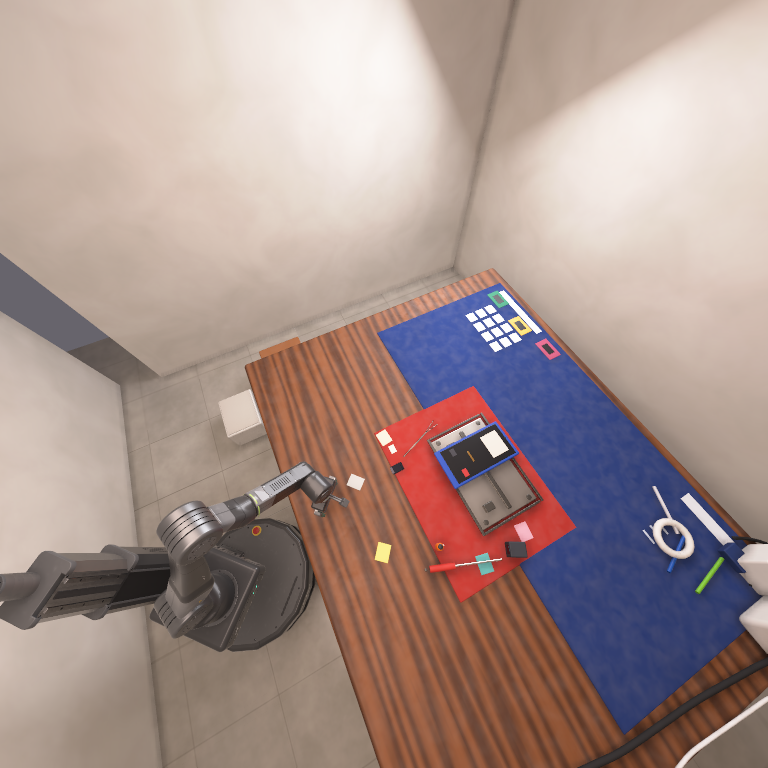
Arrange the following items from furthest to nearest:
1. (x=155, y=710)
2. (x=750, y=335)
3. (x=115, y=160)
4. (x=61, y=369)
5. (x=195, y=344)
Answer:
(x=195, y=344), (x=61, y=369), (x=155, y=710), (x=115, y=160), (x=750, y=335)

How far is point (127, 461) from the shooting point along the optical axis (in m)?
2.04

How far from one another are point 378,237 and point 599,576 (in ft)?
7.29

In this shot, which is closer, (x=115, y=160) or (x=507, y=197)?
(x=115, y=160)

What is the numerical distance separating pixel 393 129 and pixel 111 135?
129.4 cm

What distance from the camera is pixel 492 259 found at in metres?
2.36

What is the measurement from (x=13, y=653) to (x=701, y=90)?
306.0 cm

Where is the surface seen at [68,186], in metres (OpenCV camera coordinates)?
(-1.321, -0.827, 1.299)

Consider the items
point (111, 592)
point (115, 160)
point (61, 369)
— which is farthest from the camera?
point (61, 369)

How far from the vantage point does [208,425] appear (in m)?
2.16

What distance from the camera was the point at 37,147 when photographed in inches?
46.34

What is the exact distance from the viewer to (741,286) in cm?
117.8

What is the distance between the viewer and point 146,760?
133.8 centimetres

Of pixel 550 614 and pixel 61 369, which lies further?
pixel 61 369

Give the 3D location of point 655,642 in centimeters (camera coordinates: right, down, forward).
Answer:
(87.7, 83.5, 100.2)

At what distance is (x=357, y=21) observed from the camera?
1300 millimetres

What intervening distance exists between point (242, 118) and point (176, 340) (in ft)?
4.66

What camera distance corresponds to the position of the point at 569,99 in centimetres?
144.9

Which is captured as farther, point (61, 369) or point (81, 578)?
point (61, 369)

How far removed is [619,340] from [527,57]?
1.51m

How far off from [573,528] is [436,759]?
820 millimetres

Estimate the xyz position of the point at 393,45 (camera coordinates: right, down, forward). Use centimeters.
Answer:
(4.3, -154.4, 141.6)

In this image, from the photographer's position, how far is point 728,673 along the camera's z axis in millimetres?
970
